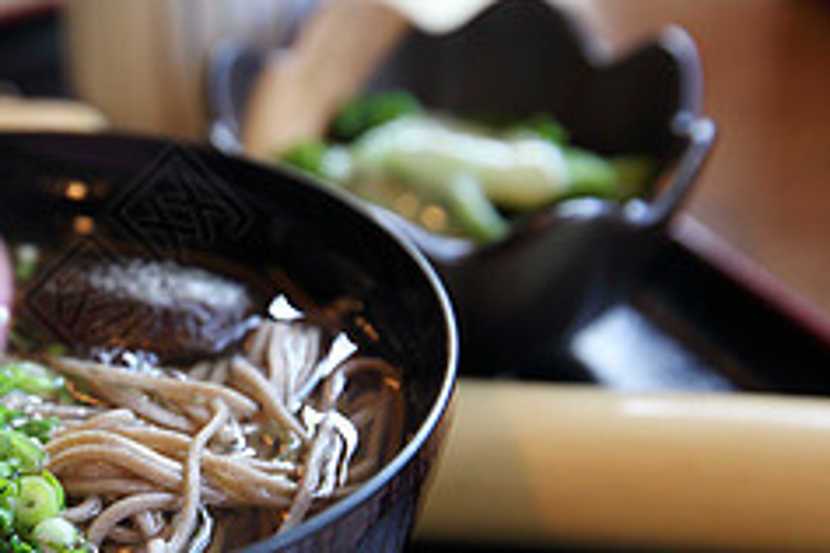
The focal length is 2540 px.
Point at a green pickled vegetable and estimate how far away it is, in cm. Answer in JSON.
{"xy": [460, 166], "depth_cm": 58.9}
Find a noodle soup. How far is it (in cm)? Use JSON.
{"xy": [29, 446], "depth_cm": 44.1}
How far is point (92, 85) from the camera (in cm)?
68.6
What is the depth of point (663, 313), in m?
0.58
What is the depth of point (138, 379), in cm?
47.0
